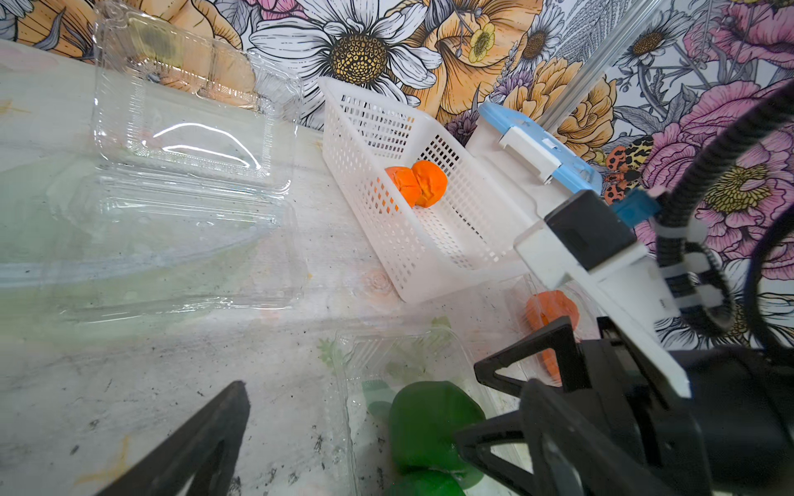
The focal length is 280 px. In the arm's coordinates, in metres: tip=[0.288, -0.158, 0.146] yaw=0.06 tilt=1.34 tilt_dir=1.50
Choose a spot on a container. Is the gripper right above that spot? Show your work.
Container: pixel (384, 360)
Spot straight below the gripper: (286, 477)
Gap right in the picture ≈ 0.068 m
Gap up in the picture ≈ 0.087 m
Picture right, in the arm's axes = (cos(yaw), sin(yaw)) = (cos(0.06), sin(0.06)) = (0.998, 0.060)
Picture up, in the arm's axes = (-sin(yaw), cos(yaw)) = (-0.060, 0.998)
Move = gap right × picture right + gap up × picture up = 0.068 × (0.998, 0.060) + 0.087 × (-0.060, 0.998) = (0.063, 0.091) m
New position = tip + move = (0.288, -0.158) + (0.063, 0.091) = (0.351, -0.067) m
Distance to move = √(0.063² + 0.091²) = 0.111 m
Lined up (within 0.02 m)? 0.111 ≥ 0.02, so no
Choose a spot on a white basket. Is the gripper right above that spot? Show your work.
White basket: pixel (428, 242)
Spot straight below the gripper: (286, 477)
Gap right in the picture ≈ 0.066 m
Gap up in the picture ≈ 0.152 m
Picture right, in the arm's axes = (cos(yaw), sin(yaw)) = (cos(0.06), sin(0.06)) = (0.998, 0.060)
Picture up, in the arm's axes = (-sin(yaw), cos(yaw)) = (-0.060, 0.998)
Move = gap right × picture right + gap up × picture up = 0.066 × (0.998, 0.060) + 0.152 × (-0.060, 0.998) = (0.057, 0.156) m
New position = tip + move = (0.288, -0.158) + (0.057, 0.156) = (0.345, -0.002) m
Distance to move = √(0.057² + 0.156²) = 0.166 m
Lined up (within 0.02 m)? 0.166 ≥ 0.02, so no
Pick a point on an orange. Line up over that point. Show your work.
Orange: pixel (431, 178)
Spot straight below the gripper: (286, 477)
Gap right in the picture ≈ 0.125 m
Gap up in the picture ≈ 0.365 m
Picture right, in the arm's axes = (cos(yaw), sin(yaw)) = (cos(0.06), sin(0.06)) = (0.998, 0.060)
Picture up, in the arm's axes = (-sin(yaw), cos(yaw)) = (-0.060, 0.998)
Move = gap right × picture right + gap up × picture up = 0.125 × (0.998, 0.060) + 0.365 × (-0.060, 0.998) = (0.103, 0.372) m
New position = tip + move = (0.288, -0.158) + (0.103, 0.372) = (0.391, 0.214) m
Distance to move = √(0.103² + 0.372²) = 0.386 m
Lined up before moving (within 0.02 m)? 0.386 ≥ 0.02, so no
